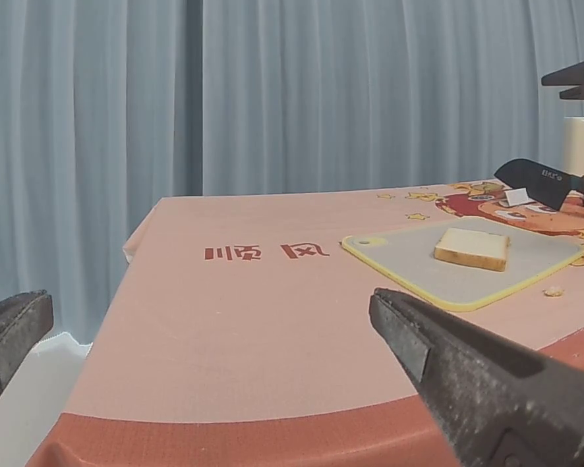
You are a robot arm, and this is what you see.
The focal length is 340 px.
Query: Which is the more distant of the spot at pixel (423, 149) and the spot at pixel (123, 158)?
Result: spot at pixel (423, 149)
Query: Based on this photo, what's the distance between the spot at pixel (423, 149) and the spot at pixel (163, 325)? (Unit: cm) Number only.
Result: 134.0
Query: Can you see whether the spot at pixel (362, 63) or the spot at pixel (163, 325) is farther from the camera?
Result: spot at pixel (362, 63)
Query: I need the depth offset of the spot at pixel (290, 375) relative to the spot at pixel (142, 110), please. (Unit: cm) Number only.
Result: -79.9
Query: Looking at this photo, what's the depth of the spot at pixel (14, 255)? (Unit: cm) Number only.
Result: 108.6
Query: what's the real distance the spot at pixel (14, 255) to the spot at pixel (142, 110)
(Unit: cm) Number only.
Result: 79.1
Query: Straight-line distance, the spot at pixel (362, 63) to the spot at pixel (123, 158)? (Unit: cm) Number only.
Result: 93.0
